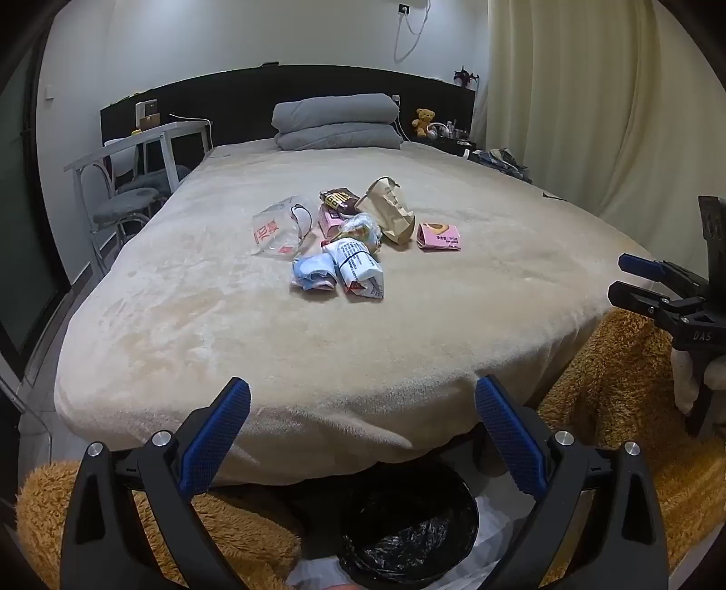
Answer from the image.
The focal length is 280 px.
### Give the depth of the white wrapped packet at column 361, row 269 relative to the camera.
27.4 cm

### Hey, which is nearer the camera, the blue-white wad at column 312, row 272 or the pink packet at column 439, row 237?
the blue-white wad

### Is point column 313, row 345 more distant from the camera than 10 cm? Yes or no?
yes

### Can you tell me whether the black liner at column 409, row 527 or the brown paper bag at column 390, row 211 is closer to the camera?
the brown paper bag

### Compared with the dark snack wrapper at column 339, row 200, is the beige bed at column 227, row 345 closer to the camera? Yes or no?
yes

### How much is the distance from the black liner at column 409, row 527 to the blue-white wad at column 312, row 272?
52.9 cm

